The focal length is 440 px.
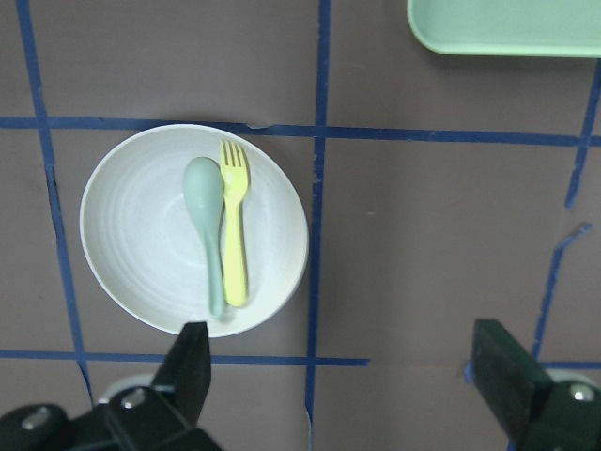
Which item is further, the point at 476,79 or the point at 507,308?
the point at 507,308

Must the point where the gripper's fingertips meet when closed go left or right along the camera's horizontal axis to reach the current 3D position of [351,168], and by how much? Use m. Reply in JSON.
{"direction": "right", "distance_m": 0.028}

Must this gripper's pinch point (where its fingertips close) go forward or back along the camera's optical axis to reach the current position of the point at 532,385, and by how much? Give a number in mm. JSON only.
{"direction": "back", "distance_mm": 52}

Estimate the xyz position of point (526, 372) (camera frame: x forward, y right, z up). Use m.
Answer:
(0.110, 0.055, -0.037)

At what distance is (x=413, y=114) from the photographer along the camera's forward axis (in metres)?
0.385

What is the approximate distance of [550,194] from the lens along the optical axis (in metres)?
0.413

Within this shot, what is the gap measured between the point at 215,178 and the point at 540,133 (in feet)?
0.964

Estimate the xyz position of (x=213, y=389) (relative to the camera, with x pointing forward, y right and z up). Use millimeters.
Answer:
(475, -102, -179)

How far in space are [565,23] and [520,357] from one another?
35.6 centimetres

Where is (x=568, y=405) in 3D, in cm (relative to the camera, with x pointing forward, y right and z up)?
(9.5, 5.6, -3.9)

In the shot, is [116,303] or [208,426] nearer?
[116,303]

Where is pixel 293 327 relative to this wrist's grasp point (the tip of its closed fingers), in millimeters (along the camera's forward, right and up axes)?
(294, -27, -68)

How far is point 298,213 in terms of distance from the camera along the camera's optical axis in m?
0.397

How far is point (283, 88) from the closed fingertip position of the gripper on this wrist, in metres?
0.268

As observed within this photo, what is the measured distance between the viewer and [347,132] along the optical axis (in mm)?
389

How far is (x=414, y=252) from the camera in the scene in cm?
42.8

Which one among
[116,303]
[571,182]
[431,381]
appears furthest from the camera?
[431,381]

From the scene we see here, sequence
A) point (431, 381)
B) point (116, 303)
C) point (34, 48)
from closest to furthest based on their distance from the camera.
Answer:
point (34, 48), point (116, 303), point (431, 381)

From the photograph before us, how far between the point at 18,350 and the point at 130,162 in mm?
241

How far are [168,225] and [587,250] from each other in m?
0.408

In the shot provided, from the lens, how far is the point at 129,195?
15.86 inches

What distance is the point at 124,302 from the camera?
409 millimetres

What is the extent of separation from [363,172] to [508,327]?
0.229 metres

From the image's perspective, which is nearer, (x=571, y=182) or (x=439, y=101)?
(x=439, y=101)

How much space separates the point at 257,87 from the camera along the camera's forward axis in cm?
37.5

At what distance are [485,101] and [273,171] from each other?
0.640 feet

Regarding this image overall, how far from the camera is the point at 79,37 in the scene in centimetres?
35.7
